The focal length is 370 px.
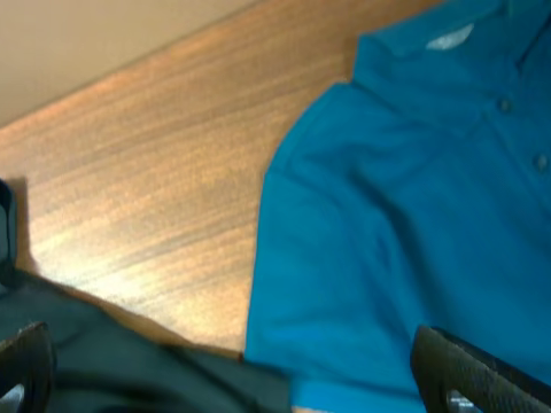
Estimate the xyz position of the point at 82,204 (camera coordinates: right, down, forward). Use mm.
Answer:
(-213, -2, 392)

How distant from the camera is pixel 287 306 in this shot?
1.123 feet

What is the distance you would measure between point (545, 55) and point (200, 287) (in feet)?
1.293

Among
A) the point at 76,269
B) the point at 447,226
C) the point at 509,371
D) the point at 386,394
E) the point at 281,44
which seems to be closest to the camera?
the point at 509,371

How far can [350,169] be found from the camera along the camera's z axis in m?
0.363

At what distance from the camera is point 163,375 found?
33.7cm

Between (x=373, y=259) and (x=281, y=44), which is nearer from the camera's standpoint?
(x=373, y=259)

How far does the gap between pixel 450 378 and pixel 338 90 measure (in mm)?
333

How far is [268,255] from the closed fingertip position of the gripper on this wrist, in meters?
0.261

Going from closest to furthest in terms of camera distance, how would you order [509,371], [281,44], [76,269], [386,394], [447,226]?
1. [509,371]
2. [386,394]
3. [447,226]
4. [76,269]
5. [281,44]

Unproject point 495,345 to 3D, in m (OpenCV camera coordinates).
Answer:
(0.176, 0.112, 0.314)

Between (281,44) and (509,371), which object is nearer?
(509,371)

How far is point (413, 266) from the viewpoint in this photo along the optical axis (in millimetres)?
333

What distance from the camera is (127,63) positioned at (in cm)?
42.2

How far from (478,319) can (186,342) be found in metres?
0.253

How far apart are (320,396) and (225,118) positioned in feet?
0.929

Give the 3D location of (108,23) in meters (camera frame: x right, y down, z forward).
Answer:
(-0.168, -0.184, 0.357)

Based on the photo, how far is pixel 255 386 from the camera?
0.329 metres

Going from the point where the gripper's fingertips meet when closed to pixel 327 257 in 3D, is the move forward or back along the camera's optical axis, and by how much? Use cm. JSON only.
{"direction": "forward", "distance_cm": 25.4}

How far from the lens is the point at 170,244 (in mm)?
369

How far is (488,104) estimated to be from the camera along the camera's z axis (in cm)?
36.6

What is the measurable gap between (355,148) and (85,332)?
322mm

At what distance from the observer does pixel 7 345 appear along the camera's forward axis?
0.071m

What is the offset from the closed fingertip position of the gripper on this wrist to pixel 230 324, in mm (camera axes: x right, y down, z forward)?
(-34, 75, 250)

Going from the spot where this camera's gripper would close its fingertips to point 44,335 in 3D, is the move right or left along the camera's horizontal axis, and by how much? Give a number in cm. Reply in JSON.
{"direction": "left", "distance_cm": 4.6}

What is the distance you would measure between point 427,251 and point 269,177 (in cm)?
15.9

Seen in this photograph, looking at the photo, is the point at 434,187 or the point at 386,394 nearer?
the point at 386,394
